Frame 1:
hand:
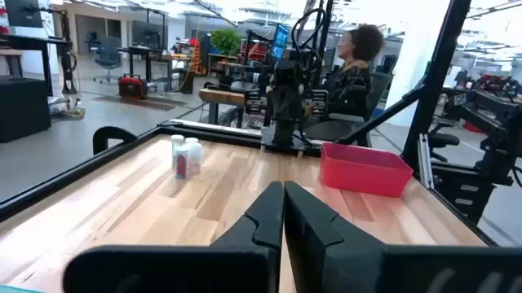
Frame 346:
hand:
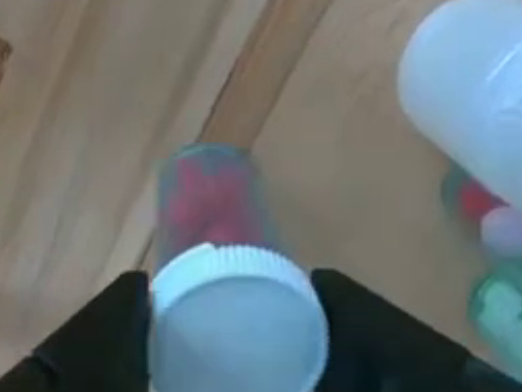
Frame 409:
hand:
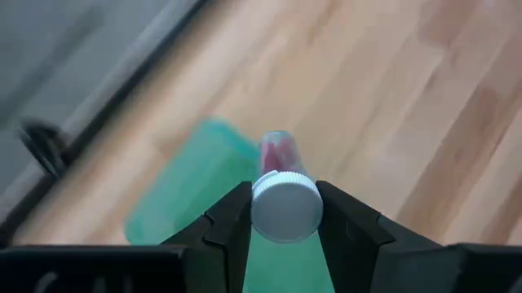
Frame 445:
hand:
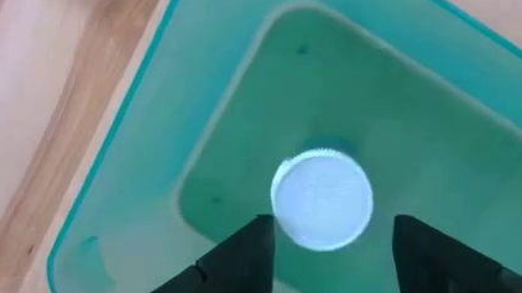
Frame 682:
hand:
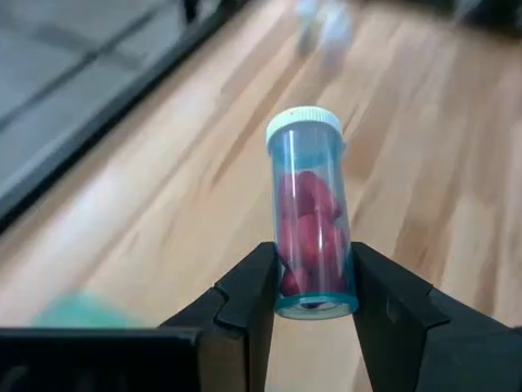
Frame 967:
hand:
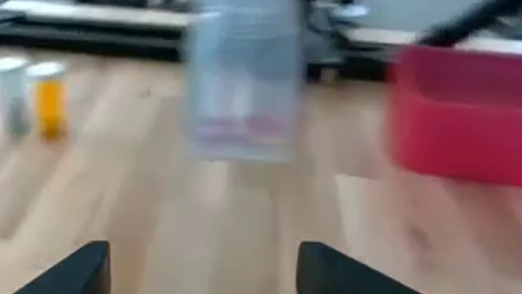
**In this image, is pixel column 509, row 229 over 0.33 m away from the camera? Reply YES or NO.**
YES

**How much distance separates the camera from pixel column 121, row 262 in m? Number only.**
0.3

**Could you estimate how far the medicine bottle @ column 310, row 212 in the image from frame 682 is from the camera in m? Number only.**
0.1

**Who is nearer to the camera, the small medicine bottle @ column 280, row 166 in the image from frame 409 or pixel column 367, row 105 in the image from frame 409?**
small medicine bottle @ column 280, row 166 in the image from frame 409

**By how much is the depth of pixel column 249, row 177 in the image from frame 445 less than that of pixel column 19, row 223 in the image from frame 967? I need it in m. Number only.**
0.2

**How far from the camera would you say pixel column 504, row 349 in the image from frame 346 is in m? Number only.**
0.2

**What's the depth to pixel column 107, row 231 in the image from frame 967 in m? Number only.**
0.4

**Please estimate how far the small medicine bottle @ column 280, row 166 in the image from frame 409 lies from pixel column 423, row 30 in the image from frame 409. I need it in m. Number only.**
0.3

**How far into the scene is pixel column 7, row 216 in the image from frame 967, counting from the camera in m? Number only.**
0.4

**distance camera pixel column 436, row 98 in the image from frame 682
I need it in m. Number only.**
0.4

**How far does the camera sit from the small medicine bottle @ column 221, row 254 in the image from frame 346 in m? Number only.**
0.1

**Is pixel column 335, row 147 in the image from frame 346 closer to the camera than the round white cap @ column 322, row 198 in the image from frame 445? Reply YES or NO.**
NO

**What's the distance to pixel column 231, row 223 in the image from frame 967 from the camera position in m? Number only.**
0.4

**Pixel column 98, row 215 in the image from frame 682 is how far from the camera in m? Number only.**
0.3

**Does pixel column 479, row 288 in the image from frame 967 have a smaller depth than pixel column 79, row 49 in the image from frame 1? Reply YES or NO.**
YES

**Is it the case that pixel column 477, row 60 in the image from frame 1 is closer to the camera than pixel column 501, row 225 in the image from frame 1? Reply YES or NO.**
NO

